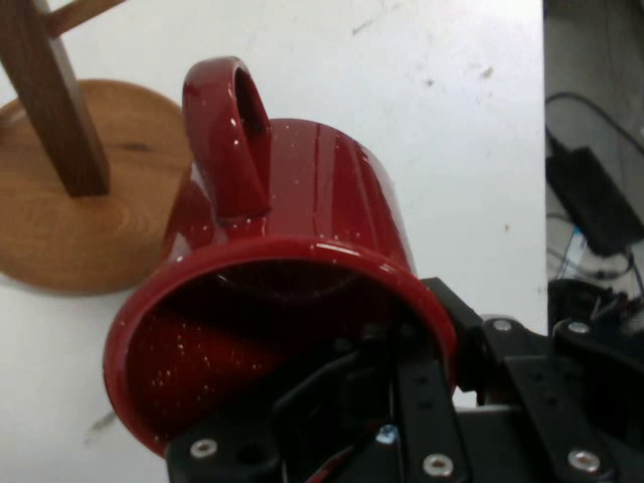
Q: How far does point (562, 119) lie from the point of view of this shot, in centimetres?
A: 109 centimetres
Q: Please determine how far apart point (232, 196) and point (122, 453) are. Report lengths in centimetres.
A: 23 centimetres
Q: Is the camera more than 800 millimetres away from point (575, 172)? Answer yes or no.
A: yes
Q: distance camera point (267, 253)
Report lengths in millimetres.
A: 132 millimetres
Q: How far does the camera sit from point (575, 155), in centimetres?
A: 105 centimetres
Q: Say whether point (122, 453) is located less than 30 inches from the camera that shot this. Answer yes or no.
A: yes
